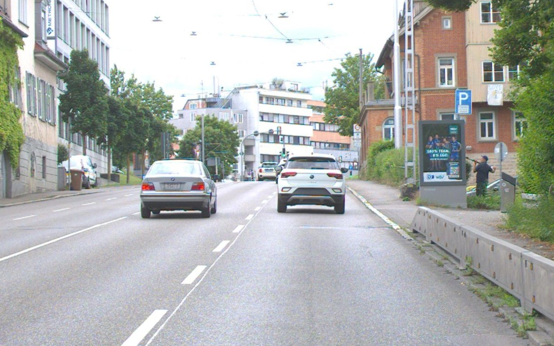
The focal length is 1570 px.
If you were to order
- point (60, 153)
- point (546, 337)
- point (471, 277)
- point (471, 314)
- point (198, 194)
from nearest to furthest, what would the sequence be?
point (546, 337) → point (471, 314) → point (471, 277) → point (198, 194) → point (60, 153)

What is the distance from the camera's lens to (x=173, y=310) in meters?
15.1

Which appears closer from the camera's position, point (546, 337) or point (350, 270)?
point (546, 337)

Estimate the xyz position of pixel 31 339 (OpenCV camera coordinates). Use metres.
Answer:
(-1.98, 1.33, 12.71)

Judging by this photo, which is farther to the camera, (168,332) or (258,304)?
(258,304)

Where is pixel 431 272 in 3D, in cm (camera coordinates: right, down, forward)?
(201, 129, 2036)

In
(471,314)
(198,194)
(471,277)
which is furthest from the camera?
(198,194)

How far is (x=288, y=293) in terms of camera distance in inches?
669

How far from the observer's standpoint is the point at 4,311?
15.1 m

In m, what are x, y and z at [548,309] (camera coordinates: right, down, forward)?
(2.43, 1.22, 13.95)

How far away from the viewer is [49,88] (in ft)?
227

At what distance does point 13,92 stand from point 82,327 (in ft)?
156

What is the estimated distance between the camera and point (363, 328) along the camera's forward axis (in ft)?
45.3

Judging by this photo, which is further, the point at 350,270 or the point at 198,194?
the point at 198,194

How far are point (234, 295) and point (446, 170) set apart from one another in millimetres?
30431

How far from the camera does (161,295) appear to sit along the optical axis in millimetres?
16753

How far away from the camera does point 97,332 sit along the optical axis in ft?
43.5

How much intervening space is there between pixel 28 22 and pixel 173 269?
153 feet

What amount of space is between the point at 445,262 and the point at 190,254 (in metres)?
3.80

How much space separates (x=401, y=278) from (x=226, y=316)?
508 cm

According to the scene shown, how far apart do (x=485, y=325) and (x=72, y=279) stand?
6321mm

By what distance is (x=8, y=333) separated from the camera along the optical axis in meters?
13.1

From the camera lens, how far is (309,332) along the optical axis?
13445 millimetres
